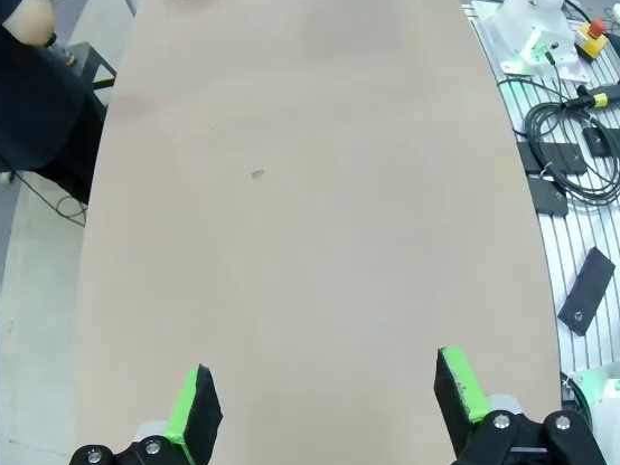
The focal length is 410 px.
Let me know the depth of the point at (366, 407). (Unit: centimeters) The point at (366, 407) sits about 40.5 cm away.
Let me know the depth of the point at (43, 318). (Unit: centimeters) The point at (43, 318) sits about 134.9 cm away.
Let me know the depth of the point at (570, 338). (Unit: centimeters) The point at (570, 338) sits about 55.1 cm away.
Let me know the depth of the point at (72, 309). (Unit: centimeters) The point at (72, 309) sits about 135.9 cm away.
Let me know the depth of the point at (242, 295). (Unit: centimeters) The point at (242, 295) sits about 45.3 cm away.
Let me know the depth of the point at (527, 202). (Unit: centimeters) The point at (527, 202) sits about 47.6 cm away.
